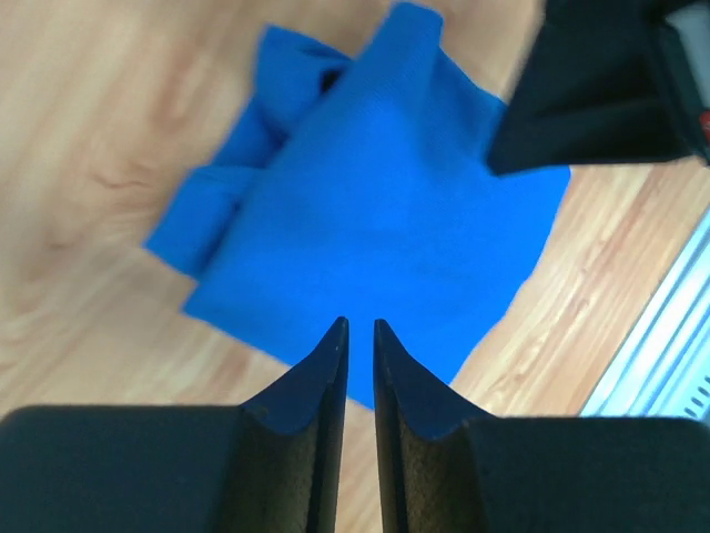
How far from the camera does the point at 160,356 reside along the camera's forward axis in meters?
0.242

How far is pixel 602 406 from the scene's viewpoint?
1.162 ft

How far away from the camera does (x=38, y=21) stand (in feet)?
0.637

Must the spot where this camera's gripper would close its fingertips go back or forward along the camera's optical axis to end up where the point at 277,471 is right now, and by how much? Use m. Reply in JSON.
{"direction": "back", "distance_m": 0.103}

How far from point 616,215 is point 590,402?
15.1 centimetres

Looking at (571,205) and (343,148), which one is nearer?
(343,148)

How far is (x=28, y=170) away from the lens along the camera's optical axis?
0.672 ft

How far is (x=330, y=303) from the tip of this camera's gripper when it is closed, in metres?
0.066

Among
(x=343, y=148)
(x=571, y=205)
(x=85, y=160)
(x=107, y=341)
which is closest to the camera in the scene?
(x=343, y=148)

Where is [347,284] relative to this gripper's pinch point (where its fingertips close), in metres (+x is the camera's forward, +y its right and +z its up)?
(0.063, -0.006, 0.013)

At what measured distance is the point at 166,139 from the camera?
21.9 centimetres

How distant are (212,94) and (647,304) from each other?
35.3 centimetres

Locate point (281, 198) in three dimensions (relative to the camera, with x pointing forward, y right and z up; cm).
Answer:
(19.0, -3.6, 3.1)

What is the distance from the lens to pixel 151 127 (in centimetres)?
21.6

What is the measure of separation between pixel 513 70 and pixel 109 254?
0.845ft

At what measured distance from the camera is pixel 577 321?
328mm

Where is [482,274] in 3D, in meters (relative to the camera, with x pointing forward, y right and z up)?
(0.236, 0.065, -0.003)

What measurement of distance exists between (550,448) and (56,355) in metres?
0.264

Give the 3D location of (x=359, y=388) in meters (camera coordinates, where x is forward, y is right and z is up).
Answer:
(0.234, -0.001, -0.064)

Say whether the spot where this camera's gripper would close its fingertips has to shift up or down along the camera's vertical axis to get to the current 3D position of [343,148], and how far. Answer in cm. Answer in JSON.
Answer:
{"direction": "up", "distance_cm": 7.3}

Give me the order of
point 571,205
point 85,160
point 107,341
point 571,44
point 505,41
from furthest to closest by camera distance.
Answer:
point 571,205
point 505,41
point 107,341
point 85,160
point 571,44

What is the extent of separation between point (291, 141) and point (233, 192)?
0.038m

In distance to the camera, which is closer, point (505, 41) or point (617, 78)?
point (617, 78)

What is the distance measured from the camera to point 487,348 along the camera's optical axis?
30.8 cm

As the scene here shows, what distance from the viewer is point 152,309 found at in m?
0.235

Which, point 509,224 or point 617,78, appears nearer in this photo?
point 617,78

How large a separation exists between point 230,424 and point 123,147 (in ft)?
0.737
